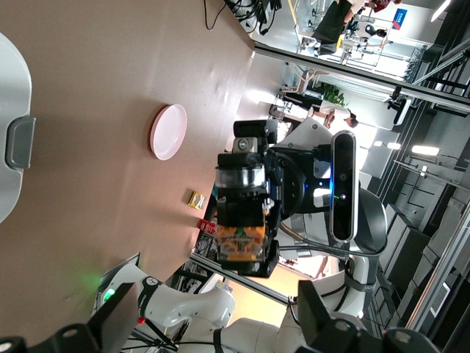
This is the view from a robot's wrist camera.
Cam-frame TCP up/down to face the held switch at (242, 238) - up
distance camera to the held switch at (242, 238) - 0.210 m
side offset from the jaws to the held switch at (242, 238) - right: 0.014 m
